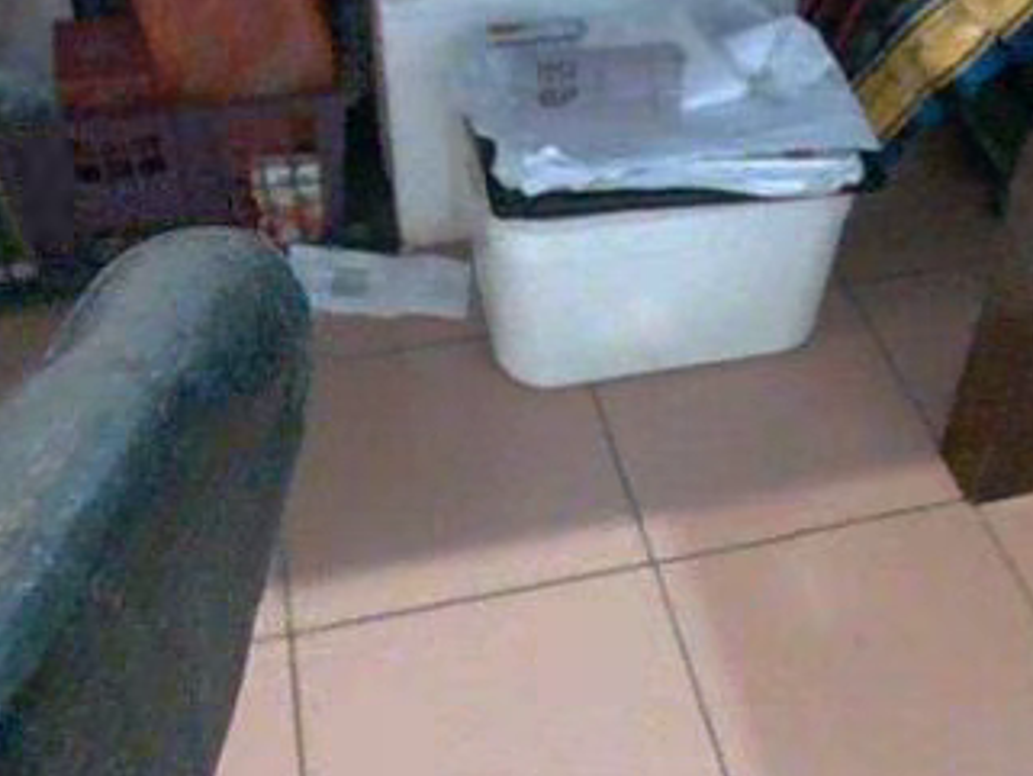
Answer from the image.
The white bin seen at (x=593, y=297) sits 1.061 meters from the camera.
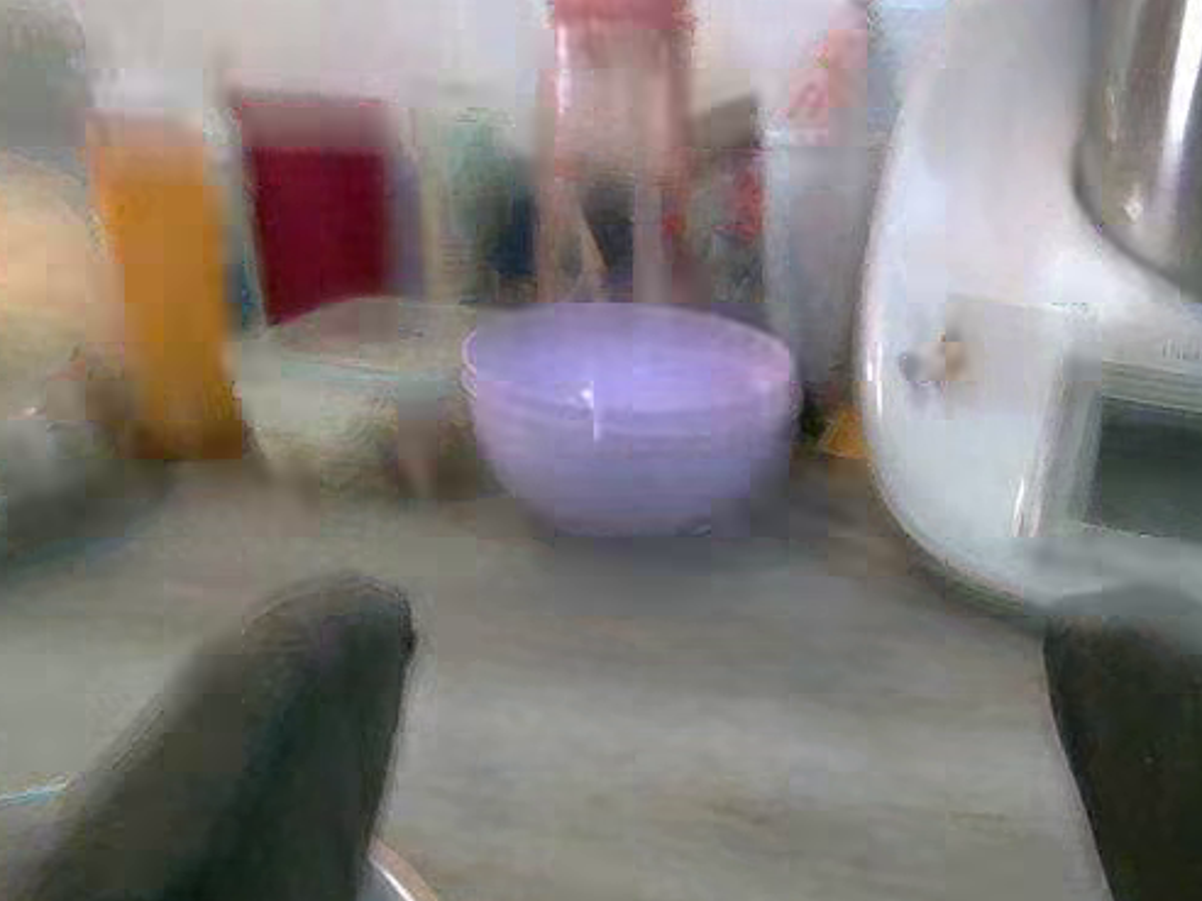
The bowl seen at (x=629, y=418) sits 0.350 meters from the camera.
